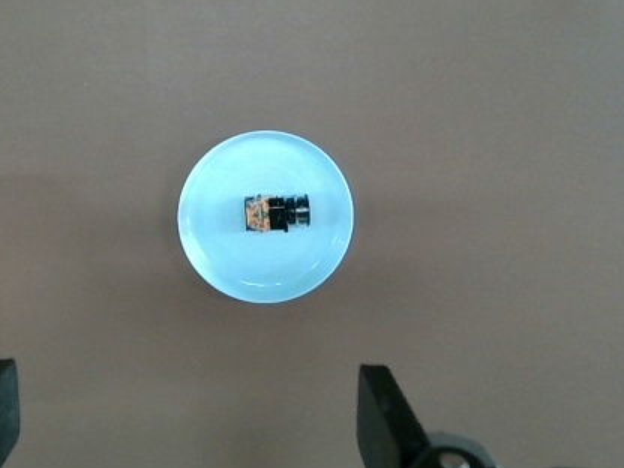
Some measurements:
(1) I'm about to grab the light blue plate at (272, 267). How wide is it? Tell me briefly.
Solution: The width of the light blue plate at (272, 267) is 18.4 cm.
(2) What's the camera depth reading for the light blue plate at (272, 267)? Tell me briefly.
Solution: The estimated depth of the light blue plate at (272, 267) from the camera is 63.4 cm.
